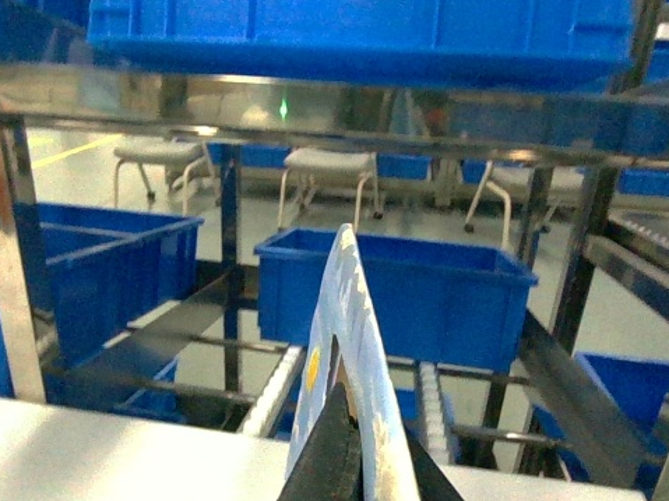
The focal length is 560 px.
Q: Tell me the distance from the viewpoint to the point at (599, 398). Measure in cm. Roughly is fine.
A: The z-distance from the camera to the point at (599, 398) is 73 centimetres.
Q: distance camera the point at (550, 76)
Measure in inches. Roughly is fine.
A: The depth of the point at (550, 76) is 17 inches.
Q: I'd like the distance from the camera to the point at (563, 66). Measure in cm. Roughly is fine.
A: Seen from the camera, the point at (563, 66) lies at a depth of 41 centimetres.
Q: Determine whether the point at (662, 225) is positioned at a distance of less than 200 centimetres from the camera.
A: yes
